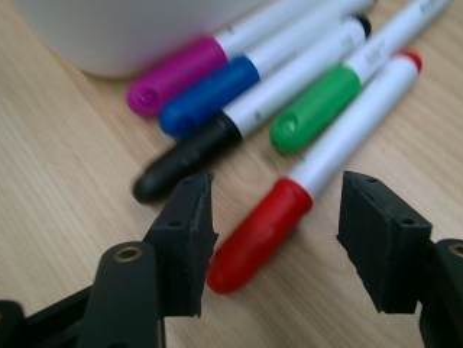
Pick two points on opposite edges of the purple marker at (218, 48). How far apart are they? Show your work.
True size ≈ 1.4 cm
Endpoints: (210, 37), (227, 62)
Size in pixels = √((227 − 210)² + (62 − 37)²) = 30 px
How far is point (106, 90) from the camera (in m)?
0.147
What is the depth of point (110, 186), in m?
0.130
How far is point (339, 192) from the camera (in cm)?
13.2
